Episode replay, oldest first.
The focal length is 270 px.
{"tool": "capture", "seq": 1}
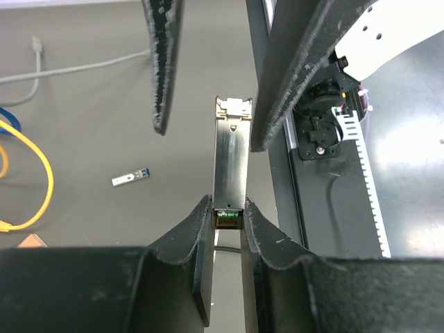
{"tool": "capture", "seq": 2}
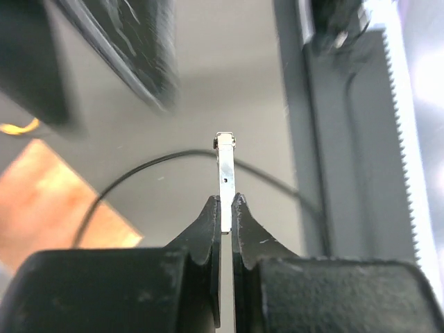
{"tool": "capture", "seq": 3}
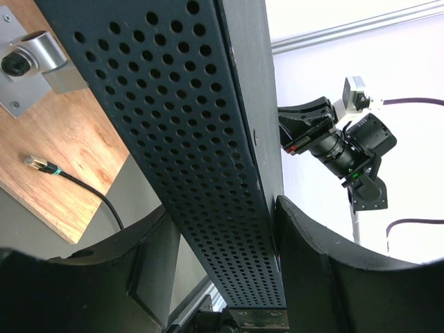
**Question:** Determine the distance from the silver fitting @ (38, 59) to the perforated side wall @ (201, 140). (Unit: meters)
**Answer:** 0.313 meters

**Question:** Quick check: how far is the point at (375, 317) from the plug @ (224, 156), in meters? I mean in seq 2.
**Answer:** 0.127 meters

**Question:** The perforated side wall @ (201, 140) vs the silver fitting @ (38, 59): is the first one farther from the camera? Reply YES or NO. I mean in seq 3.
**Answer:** NO

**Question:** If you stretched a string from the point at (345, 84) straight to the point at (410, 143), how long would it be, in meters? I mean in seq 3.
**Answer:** 0.540 meters

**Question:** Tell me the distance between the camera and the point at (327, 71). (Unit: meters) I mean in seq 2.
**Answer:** 0.389 meters

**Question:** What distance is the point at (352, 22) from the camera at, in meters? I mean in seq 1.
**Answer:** 0.082 meters

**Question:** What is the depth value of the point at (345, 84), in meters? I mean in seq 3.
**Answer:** 0.435 meters

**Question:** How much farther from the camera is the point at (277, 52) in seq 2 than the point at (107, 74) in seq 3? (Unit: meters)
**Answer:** 0.324 meters

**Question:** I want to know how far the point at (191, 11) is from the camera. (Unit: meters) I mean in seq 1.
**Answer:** 0.521 meters

